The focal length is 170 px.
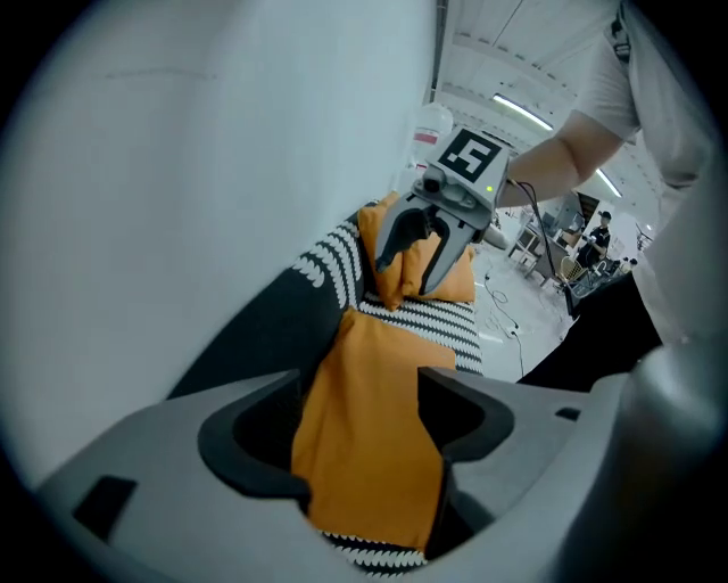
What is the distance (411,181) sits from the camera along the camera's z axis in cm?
121.2

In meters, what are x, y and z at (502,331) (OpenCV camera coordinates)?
(1.268, 0.393, 1.273)

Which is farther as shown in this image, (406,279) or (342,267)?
(406,279)

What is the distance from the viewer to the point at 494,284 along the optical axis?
1.869m

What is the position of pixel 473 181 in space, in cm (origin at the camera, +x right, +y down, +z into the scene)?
(11.8, -11.4, 14.5)

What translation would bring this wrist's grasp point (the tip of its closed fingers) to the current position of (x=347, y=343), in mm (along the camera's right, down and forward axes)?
(-44, 81, 297)

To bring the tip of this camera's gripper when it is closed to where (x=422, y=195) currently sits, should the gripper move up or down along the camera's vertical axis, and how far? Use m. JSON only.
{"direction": "up", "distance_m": 0.172}

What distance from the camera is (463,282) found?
2.547 feet

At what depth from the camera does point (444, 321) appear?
69.5cm

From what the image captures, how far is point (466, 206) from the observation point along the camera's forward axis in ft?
0.541

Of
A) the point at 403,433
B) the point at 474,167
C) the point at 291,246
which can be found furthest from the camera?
the point at 291,246

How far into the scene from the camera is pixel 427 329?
0.660m

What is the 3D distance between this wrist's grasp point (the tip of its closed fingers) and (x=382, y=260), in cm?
14.1

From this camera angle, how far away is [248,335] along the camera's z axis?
9.31 inches

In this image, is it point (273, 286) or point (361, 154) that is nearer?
point (273, 286)

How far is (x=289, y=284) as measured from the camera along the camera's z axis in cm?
31.8

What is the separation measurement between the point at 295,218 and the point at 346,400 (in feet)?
1.234

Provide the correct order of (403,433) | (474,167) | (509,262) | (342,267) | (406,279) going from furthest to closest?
(509,262) → (406,279) → (342,267) → (403,433) → (474,167)

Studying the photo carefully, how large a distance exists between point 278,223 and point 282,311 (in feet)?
0.524

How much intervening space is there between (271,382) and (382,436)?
0.304 m

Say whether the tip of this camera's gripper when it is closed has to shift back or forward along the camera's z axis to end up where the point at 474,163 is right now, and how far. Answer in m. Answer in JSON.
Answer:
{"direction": "forward", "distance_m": 0.031}

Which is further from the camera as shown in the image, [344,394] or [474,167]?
[344,394]

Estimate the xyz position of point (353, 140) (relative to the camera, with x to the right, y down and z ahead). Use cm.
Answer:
(-2.7, -44.3, 41.8)

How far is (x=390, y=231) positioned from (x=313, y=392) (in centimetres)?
32.9

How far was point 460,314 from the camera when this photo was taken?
0.740 meters

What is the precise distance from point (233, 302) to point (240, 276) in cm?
4.3

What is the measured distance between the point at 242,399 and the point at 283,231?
317 mm
